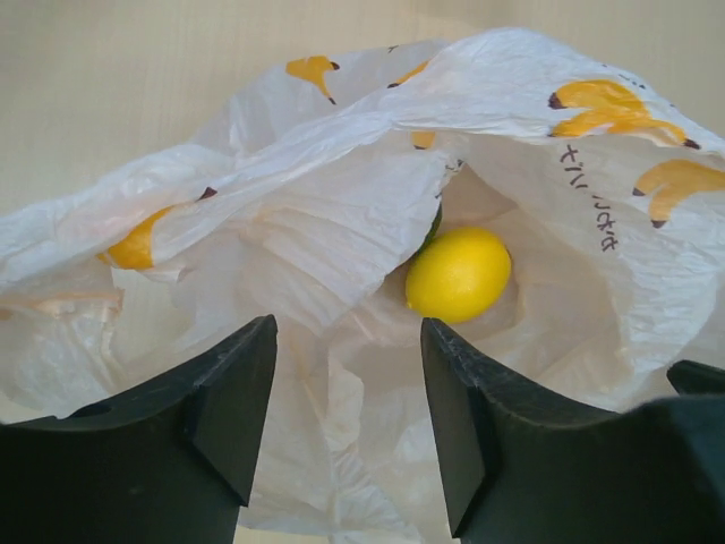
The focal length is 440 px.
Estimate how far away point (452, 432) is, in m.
0.102
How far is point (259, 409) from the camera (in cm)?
12.9
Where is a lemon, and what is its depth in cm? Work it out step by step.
Pixel: (459, 272)
Edges: (420, 314), (497, 237)
Apparent span = √((497 - 420)² + (314 - 237)²) = 109 px
Actual span ≈ 8.0 cm
Distance from the camera = focal length × actual span / apparent span = 440 × 8.0 / 109 = 32.3 cm
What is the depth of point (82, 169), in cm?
30.9
